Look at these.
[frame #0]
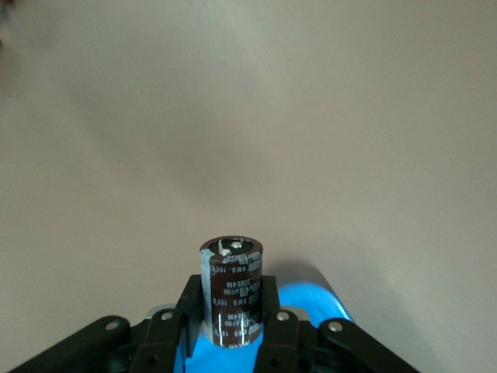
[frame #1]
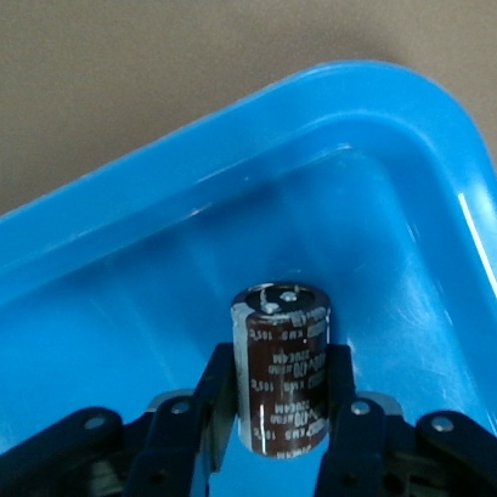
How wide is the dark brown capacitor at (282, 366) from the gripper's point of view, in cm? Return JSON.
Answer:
{"answer_cm": 2.7}
